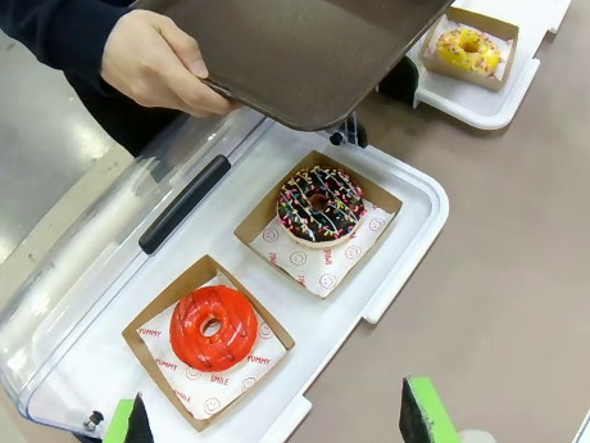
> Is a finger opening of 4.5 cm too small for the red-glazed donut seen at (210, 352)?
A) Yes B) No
A) Yes
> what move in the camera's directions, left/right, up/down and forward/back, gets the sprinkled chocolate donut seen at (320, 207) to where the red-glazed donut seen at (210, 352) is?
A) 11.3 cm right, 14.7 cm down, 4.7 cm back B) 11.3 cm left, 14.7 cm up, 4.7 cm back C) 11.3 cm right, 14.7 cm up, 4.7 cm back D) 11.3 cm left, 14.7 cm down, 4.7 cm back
D) 11.3 cm left, 14.7 cm down, 4.7 cm back
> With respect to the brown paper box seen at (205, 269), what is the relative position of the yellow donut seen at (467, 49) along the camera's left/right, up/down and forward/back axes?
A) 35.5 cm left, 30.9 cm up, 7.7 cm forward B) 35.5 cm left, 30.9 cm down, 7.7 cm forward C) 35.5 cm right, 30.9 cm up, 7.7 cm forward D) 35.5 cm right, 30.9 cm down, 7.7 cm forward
C) 35.5 cm right, 30.9 cm up, 7.7 cm forward
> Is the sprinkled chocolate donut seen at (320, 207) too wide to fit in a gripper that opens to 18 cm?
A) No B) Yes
A) No
